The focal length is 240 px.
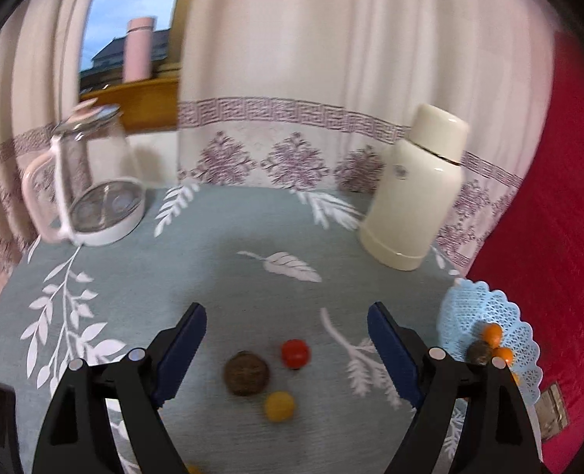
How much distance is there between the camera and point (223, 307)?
243mm

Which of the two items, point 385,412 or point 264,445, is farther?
point 385,412

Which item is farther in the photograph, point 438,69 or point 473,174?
point 473,174

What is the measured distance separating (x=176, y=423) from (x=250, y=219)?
29.9cm

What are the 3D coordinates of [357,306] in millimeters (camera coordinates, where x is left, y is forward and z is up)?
(-80, 273, -84)

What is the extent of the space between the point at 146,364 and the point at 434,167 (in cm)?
33.4

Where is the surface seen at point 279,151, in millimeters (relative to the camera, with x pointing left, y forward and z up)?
(25, 476, 179)

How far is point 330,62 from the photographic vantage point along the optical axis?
0.36 metres

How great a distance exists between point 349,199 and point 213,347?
1.257 feet

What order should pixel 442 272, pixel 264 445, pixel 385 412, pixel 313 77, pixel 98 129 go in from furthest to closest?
pixel 313 77 > pixel 442 272 > pixel 98 129 > pixel 385 412 > pixel 264 445

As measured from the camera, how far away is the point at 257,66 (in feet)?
1.17

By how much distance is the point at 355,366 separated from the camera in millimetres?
210

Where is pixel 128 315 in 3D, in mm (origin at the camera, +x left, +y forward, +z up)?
(177, 204, -85)

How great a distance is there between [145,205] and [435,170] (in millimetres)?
457

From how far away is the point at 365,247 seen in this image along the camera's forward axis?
372 mm

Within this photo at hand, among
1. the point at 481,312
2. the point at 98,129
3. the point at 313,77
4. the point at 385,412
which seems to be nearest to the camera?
the point at 385,412

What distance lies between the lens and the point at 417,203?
11.38 inches

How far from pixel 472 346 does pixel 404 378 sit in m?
0.26

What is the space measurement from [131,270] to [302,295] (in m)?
0.22

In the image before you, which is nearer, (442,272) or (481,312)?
(481,312)

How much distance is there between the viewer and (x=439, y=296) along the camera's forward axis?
0.30 metres

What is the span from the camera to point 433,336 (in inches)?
9.71

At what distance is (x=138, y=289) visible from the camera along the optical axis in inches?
9.20
